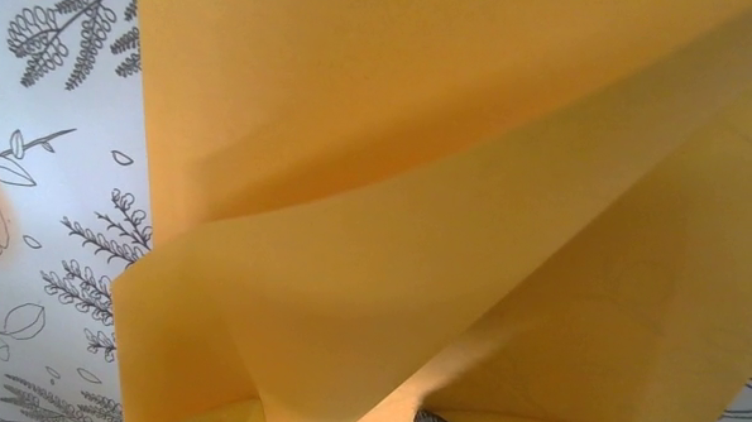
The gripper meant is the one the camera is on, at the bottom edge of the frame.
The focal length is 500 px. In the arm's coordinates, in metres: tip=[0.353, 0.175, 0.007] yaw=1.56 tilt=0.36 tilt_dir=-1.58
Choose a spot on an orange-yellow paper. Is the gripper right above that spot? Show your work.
Orange-yellow paper: pixel (393, 118)
Spot straight below the gripper: (357, 418)
Offset right in the image: about 0.005 m
Offset up in the image: about 0.058 m
Image right, in the arm's axes = (cos(yaw), sin(yaw)) = (cos(1.56), sin(1.56)) = (0.011, 1.000)
Image up, in the arm's axes = (-sin(yaw), cos(yaw)) = (-1.000, 0.011)
Move = offset right * image right + offset up * image up = 0.005 * (0.011, 1.000) + 0.058 * (-1.000, 0.011) = (-0.058, 0.006) m
Goal = tip + move = (0.353, 0.175) + (-0.058, 0.006) = (0.295, 0.181) m
Length of the move = sqrt((-0.058)^2 + 0.006^2) = 0.058 m
Lined up (within 0.02 m)? 0.058 >= 0.02, so no
